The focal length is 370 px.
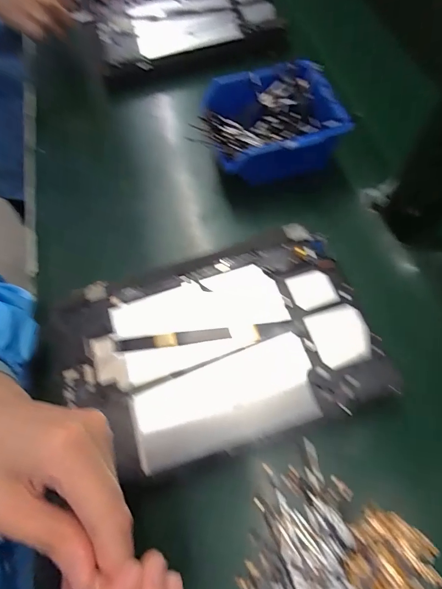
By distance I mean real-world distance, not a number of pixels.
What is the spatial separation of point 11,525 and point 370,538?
0.22m

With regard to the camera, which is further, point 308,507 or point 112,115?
point 112,115

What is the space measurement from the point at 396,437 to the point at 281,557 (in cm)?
15.5

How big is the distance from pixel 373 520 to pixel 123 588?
0.19m

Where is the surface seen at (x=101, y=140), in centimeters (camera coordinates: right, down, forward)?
(-18.1, -23.2, 55.9)

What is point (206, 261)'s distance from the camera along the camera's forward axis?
32.6 centimetres

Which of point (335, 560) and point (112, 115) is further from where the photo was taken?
point (112, 115)

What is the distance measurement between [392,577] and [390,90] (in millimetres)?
765

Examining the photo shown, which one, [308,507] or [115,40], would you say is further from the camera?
[115,40]

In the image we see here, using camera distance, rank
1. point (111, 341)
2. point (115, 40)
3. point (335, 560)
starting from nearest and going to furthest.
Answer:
point (335, 560) → point (111, 341) → point (115, 40)

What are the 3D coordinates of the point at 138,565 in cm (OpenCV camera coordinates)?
(-3.3, 10.9, 14.7)

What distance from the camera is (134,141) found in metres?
0.55

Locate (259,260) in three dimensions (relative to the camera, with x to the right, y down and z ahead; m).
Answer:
(0.034, -0.030, 0.326)

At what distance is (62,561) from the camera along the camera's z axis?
0.503 ft

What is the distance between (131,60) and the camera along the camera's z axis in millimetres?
481

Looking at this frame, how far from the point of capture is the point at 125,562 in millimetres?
146

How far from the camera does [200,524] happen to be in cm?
25.7

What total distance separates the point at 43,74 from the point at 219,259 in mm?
431

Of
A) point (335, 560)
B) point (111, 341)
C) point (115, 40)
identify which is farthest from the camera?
point (115, 40)

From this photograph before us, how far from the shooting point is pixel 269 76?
39.0 centimetres

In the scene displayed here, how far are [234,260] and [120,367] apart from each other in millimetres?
132

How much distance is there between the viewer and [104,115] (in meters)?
0.54

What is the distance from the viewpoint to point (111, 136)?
554 mm
